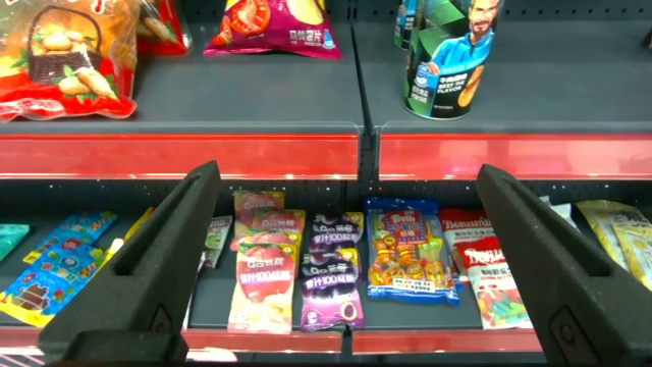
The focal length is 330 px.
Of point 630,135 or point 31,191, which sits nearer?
point 630,135

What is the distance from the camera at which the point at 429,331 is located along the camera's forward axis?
0.575 m

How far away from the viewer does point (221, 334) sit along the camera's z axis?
22.43 inches

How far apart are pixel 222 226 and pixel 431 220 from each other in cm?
44.2

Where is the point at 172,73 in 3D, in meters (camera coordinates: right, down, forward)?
(-0.179, -0.133, 0.381)

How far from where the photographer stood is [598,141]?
0.289m

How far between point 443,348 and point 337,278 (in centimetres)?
21.9

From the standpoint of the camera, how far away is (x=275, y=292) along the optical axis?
0.597 metres

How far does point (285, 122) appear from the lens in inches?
11.54

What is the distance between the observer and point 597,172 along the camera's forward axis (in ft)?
0.974

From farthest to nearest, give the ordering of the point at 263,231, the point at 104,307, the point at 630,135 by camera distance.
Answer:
the point at 263,231, the point at 630,135, the point at 104,307

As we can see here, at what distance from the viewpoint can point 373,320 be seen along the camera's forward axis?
0.582 metres

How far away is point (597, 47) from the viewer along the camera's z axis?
437mm

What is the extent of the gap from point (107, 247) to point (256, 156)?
62.6 centimetres

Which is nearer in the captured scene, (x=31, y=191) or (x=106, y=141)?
(x=106, y=141)

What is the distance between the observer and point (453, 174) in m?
0.296

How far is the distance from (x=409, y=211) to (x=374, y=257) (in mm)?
140

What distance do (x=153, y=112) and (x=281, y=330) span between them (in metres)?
0.413

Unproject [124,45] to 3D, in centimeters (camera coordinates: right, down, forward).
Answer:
(-21.4, -15.1, 34.6)

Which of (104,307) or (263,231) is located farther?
(263,231)

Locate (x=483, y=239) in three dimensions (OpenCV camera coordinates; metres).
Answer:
(0.310, 0.099, 0.667)

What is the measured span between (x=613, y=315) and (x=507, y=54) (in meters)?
0.440

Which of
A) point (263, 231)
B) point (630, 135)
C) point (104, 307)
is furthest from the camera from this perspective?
point (263, 231)
